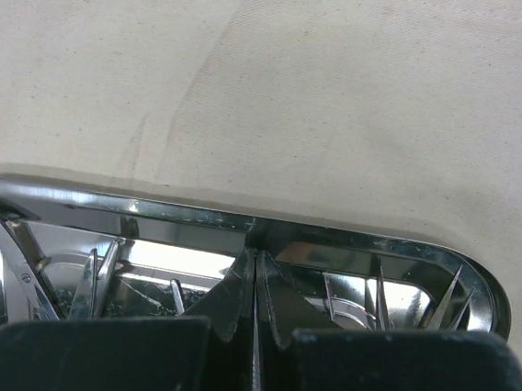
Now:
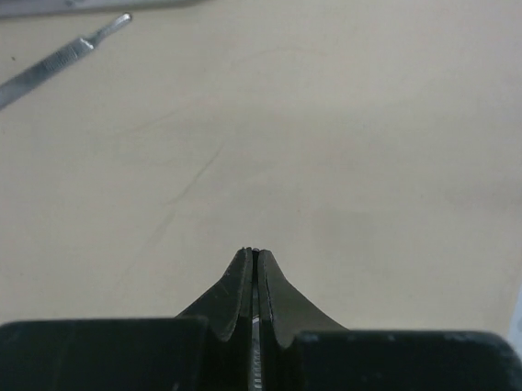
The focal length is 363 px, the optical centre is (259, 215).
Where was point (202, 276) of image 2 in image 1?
out of view
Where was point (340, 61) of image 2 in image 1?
out of view
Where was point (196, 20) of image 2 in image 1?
out of view
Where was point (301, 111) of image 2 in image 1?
out of view
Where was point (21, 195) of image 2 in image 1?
out of view
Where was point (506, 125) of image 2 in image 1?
out of view
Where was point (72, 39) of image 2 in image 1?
out of view
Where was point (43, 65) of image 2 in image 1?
out of view
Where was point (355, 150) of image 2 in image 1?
out of view
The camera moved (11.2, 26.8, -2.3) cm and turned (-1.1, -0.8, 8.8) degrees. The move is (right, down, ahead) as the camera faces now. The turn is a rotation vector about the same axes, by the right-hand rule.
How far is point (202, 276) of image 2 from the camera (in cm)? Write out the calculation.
Same point in image 1: out of view, so can't triangulate
Depth by eye ~ 25.8 cm
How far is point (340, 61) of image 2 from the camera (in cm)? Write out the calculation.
Same point in image 1: out of view, so can't triangulate
Depth by eye ~ 20.6 cm
